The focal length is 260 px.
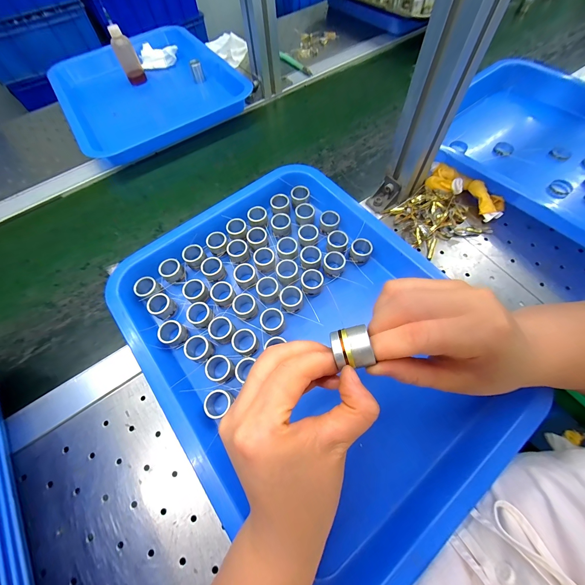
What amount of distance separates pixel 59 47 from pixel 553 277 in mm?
1798

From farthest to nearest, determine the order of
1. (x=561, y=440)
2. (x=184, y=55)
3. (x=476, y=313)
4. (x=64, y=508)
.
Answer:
(x=184, y=55) > (x=561, y=440) > (x=64, y=508) > (x=476, y=313)

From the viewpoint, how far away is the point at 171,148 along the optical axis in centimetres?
45.7

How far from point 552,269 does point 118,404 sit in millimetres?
520

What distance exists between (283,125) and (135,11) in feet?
4.339

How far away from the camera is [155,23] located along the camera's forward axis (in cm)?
119.4

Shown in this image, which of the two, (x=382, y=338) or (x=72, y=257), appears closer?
(x=382, y=338)

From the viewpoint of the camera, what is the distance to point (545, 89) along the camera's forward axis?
1.474ft

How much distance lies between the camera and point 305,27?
64.0 centimetres

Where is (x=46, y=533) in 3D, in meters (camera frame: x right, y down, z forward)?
(-0.213, 0.209, 0.226)

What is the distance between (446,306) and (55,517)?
0.361m

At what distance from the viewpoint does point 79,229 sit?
38.3cm

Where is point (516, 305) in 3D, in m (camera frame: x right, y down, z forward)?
(0.259, 0.015, 0.303)

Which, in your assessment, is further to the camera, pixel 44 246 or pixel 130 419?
pixel 44 246

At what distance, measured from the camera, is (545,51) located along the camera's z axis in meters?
0.545

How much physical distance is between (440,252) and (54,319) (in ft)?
1.592

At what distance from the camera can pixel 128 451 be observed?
0.250 meters

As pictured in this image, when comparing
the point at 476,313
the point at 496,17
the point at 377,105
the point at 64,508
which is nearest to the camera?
the point at 476,313

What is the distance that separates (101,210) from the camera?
15.55 inches

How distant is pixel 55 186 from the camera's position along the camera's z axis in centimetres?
41.5

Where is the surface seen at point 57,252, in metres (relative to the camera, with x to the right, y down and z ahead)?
(-0.325, -0.055, 0.362)

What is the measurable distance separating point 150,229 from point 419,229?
1.199ft

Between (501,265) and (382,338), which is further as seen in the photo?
(501,265)
